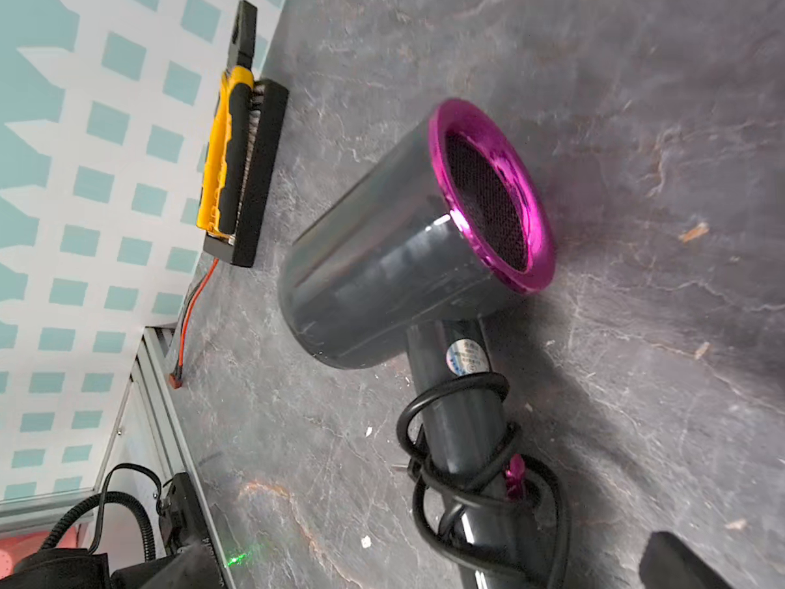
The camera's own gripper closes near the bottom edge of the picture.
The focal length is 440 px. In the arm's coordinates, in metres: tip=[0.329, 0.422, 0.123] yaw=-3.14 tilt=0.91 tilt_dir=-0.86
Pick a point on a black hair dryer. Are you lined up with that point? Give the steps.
Black hair dryer: pixel (430, 248)
Going straight down, the gripper lands at: (571, 519)
Error right in the image ≈ -0.025 m
Error up in the image ≈ 0.086 m
Image right, in the arm's axes = (cos(yaw), sin(yaw)) = (cos(-3.14), sin(-3.14)) = (-1.000, -0.002)
Image up, in the arm's axes = (-sin(yaw), cos(yaw)) = (0.002, -1.000)
Move = error right × image right + error up × image up = -0.025 × (-1.000, -0.002) + 0.086 × (0.002, -1.000) = (0.025, -0.086) m
Goal = tip + move = (0.329, 0.422) + (0.025, -0.086) = (0.354, 0.336) m
Length of the move = √(0.025² + (-0.086)²) = 0.090 m
Lined up (within 0.02 m)? 0.090 ≥ 0.02, so no
